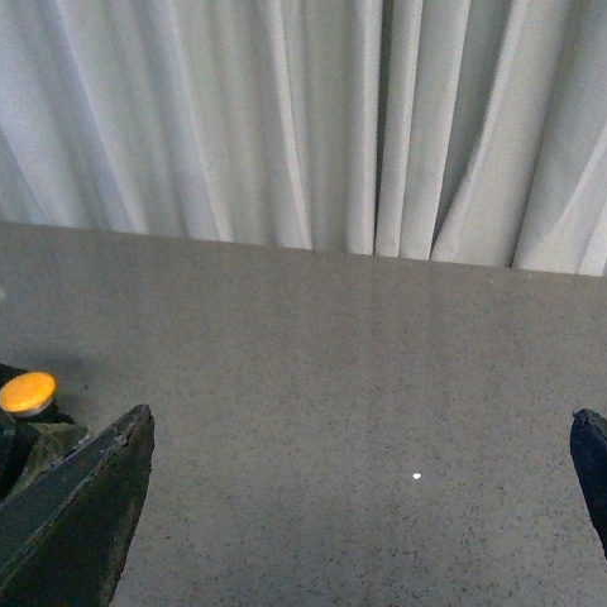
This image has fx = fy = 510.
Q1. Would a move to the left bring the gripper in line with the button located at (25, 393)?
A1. Yes

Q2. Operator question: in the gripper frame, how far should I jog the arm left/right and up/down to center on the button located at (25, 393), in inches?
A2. Go 8.5 in to the left and 6.2 in down.

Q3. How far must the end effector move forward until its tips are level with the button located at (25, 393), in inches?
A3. Roughly 7.8 in ahead of the tips.

